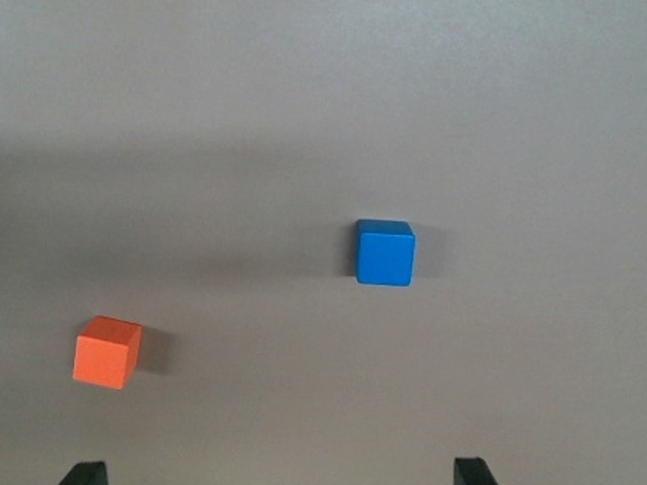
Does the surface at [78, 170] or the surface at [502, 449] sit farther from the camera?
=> the surface at [502, 449]
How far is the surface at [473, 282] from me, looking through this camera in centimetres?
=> 58.7 cm
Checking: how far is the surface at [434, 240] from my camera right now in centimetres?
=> 57.5 cm
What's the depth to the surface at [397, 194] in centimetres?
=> 56.2 cm
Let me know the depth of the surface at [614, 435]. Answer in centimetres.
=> 63.8 cm
